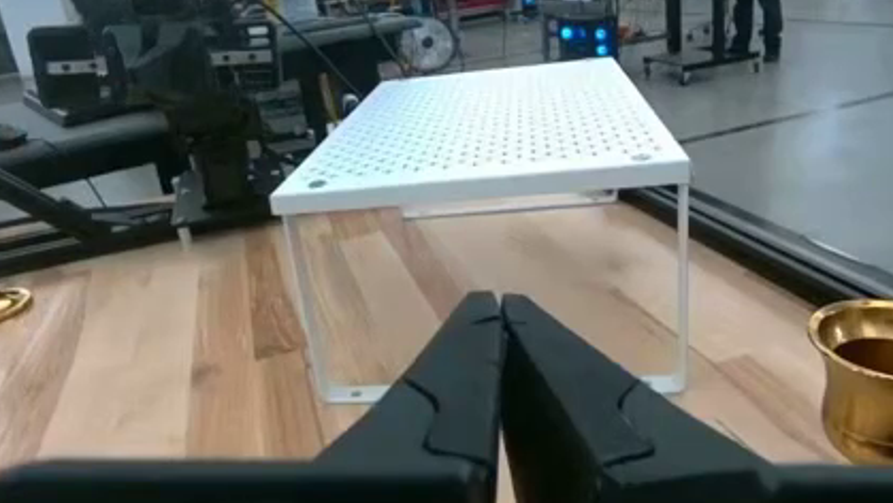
What is the fingertip distance to the white stand at (x=544, y=128)? 33.3 centimeters
